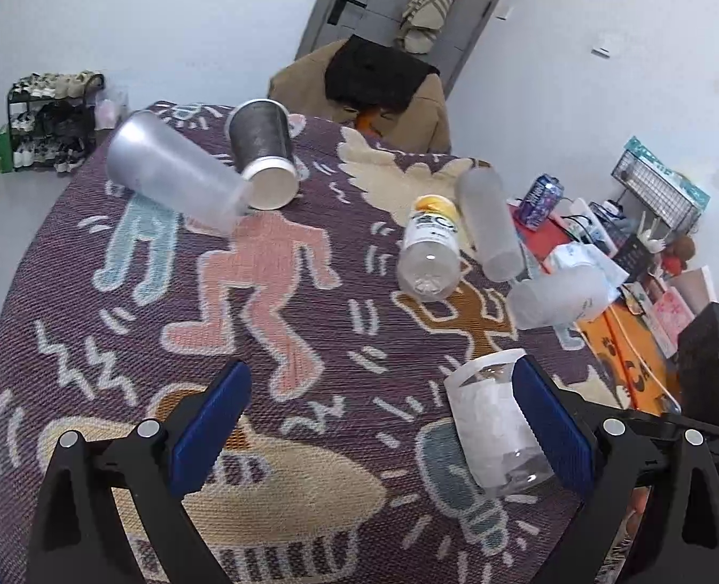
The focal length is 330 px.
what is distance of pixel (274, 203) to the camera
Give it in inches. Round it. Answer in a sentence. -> In camera coordinates, pixel (274, 203) has a depth of 14 inches.
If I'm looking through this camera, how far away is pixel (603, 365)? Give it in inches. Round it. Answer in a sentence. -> The camera is separated from pixel (603, 365) by 15 inches.
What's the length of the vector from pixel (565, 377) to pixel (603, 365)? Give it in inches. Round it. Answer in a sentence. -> The vector from pixel (565, 377) to pixel (603, 365) has a length of 5 inches.
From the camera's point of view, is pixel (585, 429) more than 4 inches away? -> nope
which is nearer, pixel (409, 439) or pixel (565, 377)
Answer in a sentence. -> Of pixel (409, 439) and pixel (565, 377), the one in front from the camera's view is pixel (409, 439).
